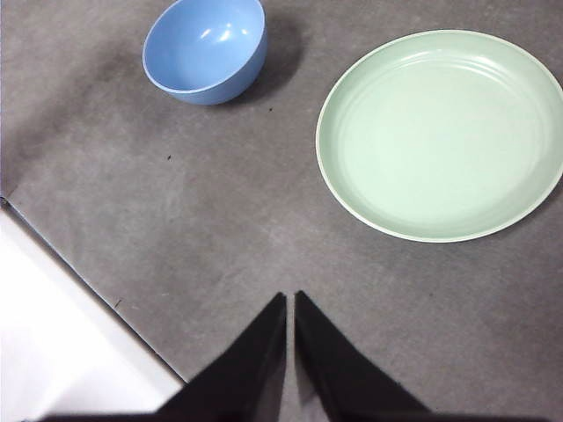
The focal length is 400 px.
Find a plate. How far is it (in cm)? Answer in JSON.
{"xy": [441, 127], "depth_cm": 35.3}
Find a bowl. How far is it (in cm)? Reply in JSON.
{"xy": [204, 50], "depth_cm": 46.0}
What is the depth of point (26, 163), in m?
0.488
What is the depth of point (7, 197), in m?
0.478
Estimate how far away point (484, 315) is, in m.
0.297
